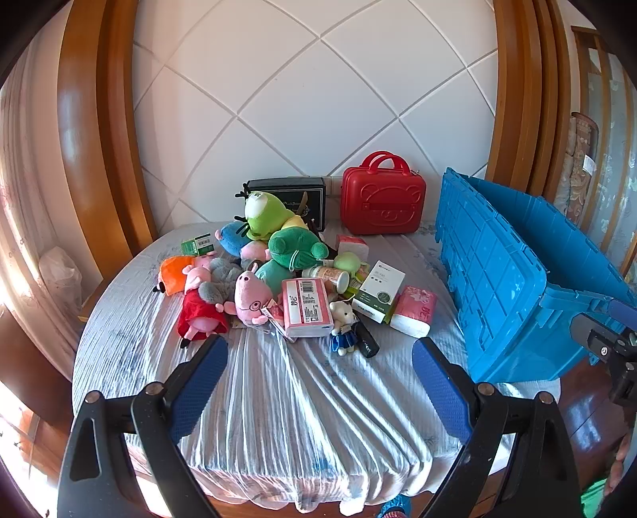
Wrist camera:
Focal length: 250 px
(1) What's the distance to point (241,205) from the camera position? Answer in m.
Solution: Around 0.931 meters
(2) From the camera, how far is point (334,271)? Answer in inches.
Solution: Around 20.8 inches
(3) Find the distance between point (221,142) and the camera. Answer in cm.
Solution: Around 76.3 centimeters
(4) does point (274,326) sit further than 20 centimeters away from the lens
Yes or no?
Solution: Yes
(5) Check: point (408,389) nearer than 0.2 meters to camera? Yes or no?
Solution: No
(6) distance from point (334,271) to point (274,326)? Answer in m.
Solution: Around 0.179 meters
